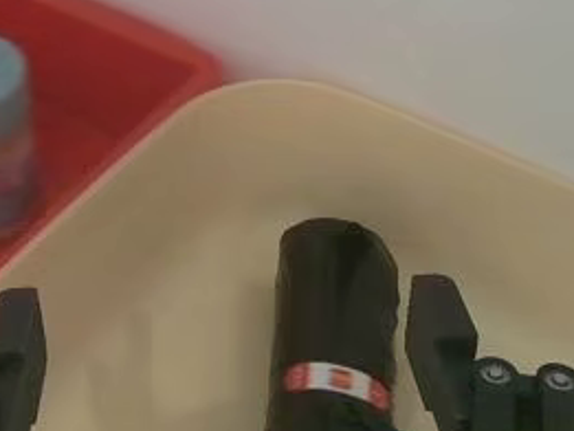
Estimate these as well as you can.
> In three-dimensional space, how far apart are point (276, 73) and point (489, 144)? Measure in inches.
Around 3.8 inches
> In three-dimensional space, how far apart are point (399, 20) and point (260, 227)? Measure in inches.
Around 4.1 inches
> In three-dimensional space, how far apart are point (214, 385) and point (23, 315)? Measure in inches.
Around 6.8 inches
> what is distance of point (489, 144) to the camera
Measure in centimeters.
Around 34.6 centimeters
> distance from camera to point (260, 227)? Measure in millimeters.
Around 374 millimeters
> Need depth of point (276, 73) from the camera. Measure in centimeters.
Around 38.3 centimeters
